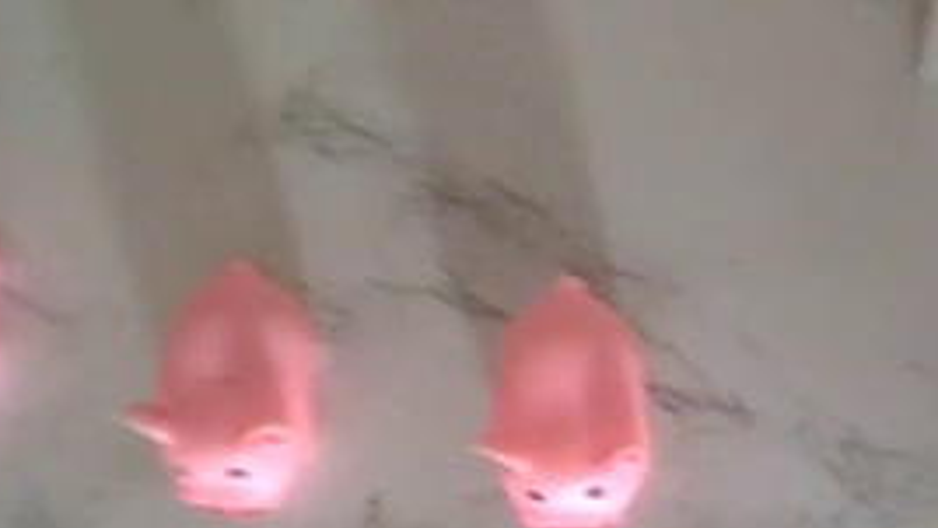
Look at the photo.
Q: Taking max over x of the image's centre point and the pink toy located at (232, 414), which would be picked, the object or the centre? Return JSON.
A: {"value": "the centre"}
Q: If you tore the picture into two strips with a vertical tear separating the pink pig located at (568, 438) from the pink toy, which strip would the pink toy be on, the right or left strip? Return JSON.
A: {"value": "left"}
